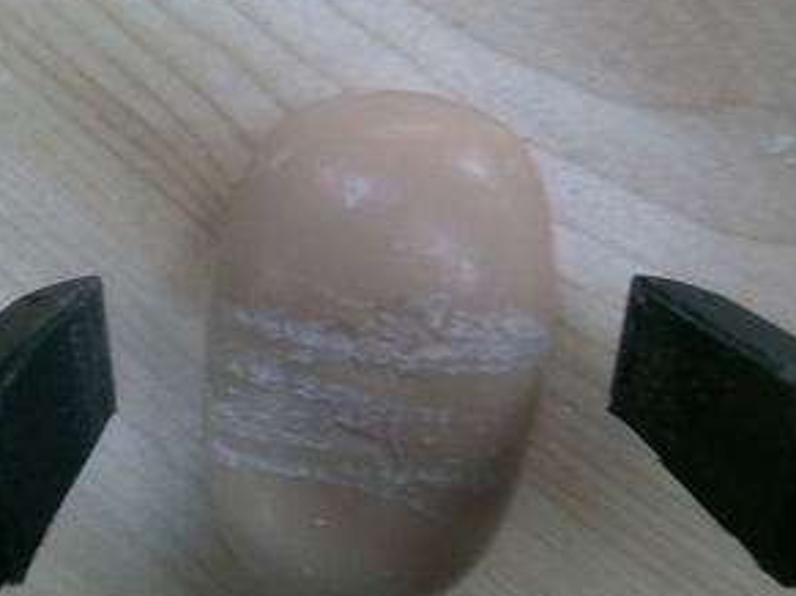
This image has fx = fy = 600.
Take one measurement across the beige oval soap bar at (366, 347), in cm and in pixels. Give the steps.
Actual size ≈ 4.6 cm
Edges: (211, 327), (539, 371)
Size in pixels = √((539 - 211)² + (371 - 327)²) = 331 px
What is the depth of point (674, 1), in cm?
10.6
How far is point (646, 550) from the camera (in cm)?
12.6
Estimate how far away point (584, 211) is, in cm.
11.3
